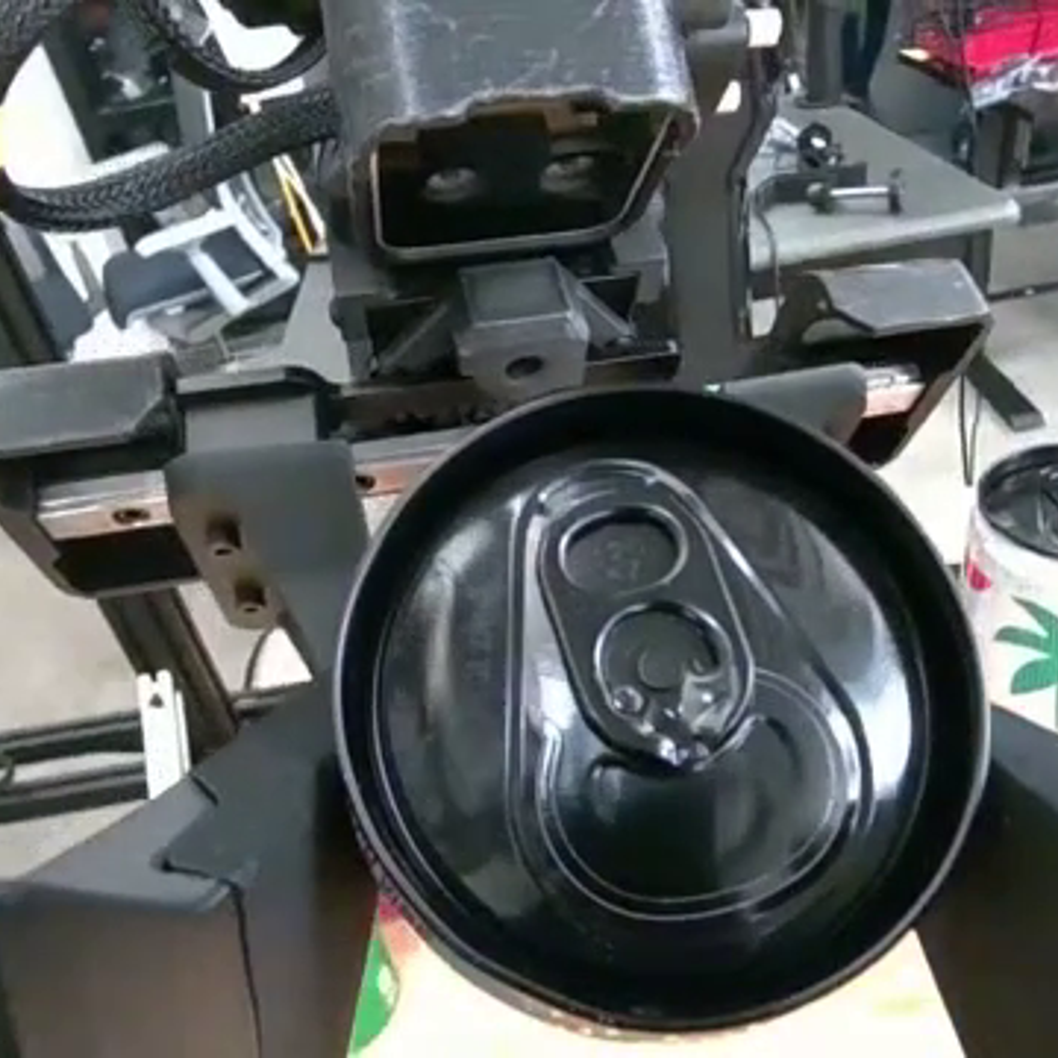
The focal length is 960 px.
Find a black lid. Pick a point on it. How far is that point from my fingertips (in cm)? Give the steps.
Where the fingertips would meet: at (654, 690), depth ≈ 10.9 cm
Black lid: at (665, 709), depth ≈ 7.9 cm
Forward = object depth − fingertip depth = 7.9 − 10.9 = -3.0 cm
Right of the fingertips ≈ -0.2 cm
Down from the fingertips ≈ -0.3 cm
Straight-line distance = √(forward² + right² + down²) = √((-3.0)² + (-0.2)² + (-0.3)²) = 3.0 cm
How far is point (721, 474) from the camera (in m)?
0.090
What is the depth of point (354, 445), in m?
0.165
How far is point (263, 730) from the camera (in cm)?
8.1
